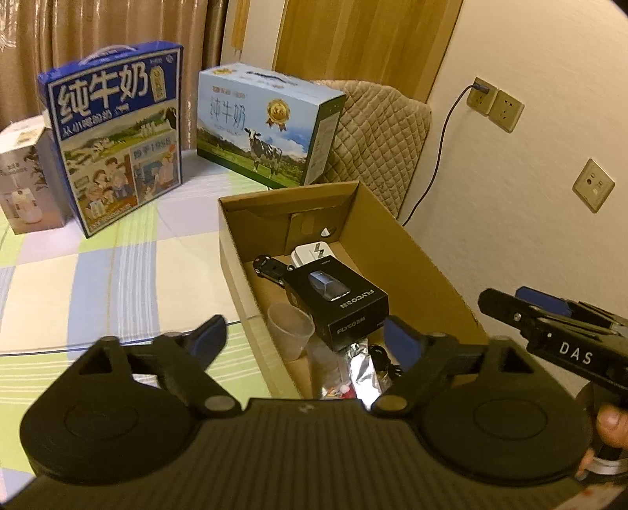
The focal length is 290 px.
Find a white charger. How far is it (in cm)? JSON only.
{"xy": [311, 253], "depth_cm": 43.8}
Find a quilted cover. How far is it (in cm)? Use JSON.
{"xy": [385, 130], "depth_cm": 73.9}
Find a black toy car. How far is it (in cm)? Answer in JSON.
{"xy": [271, 269], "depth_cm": 42.1}
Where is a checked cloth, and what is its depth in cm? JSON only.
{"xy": [117, 274], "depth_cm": 37.4}
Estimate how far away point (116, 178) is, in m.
0.394
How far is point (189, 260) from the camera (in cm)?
42.3
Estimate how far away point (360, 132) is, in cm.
71.1
